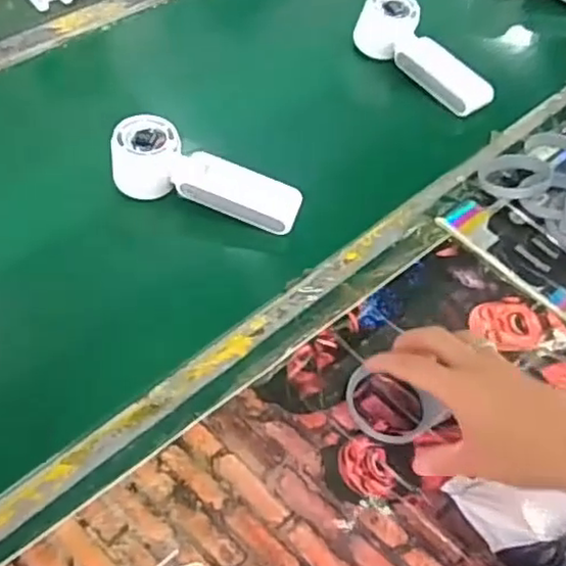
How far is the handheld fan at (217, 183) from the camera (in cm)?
57.6
